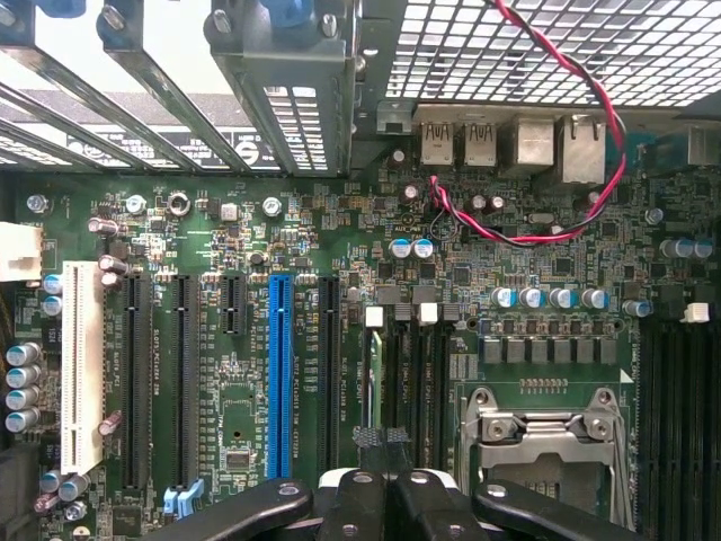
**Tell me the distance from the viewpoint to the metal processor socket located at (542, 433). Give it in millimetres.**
193 millimetres

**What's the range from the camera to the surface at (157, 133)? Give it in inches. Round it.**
6 inches

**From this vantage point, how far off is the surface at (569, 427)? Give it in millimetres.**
197 millimetres

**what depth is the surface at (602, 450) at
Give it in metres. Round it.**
0.19 metres

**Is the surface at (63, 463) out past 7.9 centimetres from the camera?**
Yes

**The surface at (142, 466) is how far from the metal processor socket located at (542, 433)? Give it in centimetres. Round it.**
17 centimetres

